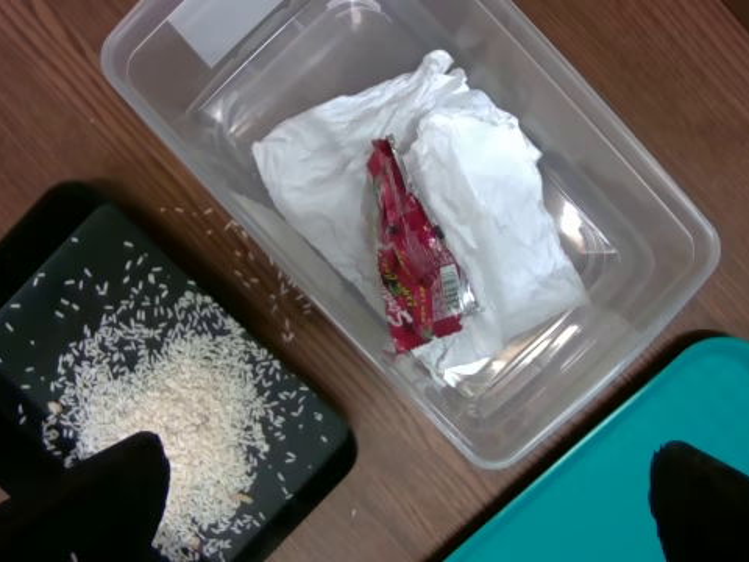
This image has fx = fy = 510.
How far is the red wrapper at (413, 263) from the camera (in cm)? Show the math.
Real size: about 13.1 cm
Edge pixels: (373, 141), (438, 336)
Size in pixels = sqrt((438 - 373)^2 + (336 - 141)^2) = 206 px
Depth = focal length * real size / size in pixels = 510 * 13.1 / 206 = 32.4 cm
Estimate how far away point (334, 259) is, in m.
0.356
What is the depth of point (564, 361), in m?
0.371
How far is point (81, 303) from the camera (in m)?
0.361
